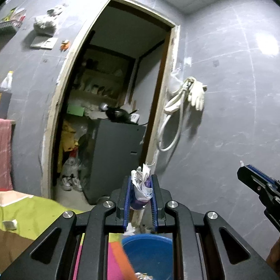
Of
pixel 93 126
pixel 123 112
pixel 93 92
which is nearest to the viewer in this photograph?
pixel 93 126

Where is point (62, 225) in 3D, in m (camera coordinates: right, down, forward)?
(-0.045, 0.048, 0.054)

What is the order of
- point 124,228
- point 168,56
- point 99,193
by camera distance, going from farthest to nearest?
point 99,193 → point 168,56 → point 124,228

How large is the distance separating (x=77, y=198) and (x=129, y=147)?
2.567 ft

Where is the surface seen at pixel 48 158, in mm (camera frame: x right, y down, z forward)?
(-526, 102, 621)

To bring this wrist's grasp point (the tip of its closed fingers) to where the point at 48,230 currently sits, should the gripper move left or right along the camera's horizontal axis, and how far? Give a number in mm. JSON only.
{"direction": "left", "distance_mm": 52}

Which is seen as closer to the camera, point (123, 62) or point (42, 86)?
point (42, 86)

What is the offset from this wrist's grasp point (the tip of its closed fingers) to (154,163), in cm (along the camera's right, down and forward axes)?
(11.3, 13.4, 82.4)

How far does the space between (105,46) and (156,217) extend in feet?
7.802

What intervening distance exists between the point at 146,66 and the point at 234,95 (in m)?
1.429

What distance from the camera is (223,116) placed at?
621mm

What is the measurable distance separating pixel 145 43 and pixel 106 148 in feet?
5.173

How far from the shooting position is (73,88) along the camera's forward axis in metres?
1.677

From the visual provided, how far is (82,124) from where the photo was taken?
1757 millimetres

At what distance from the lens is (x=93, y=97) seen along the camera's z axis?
73.66 inches

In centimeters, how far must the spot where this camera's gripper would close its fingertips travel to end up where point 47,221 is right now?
33.8

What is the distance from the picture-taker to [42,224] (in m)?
0.225

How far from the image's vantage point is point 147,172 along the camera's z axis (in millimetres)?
110

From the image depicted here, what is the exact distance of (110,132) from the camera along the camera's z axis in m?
1.146

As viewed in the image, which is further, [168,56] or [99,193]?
[99,193]

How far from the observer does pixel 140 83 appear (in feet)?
5.743

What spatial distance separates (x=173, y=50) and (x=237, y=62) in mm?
571

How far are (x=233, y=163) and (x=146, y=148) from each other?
2.027ft

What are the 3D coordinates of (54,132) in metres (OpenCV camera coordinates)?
(-0.507, -0.049, 0.665)

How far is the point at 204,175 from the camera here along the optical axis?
0.669 m

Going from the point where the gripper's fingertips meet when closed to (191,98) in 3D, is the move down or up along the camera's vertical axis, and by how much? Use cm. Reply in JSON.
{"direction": "up", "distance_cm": 28.8}
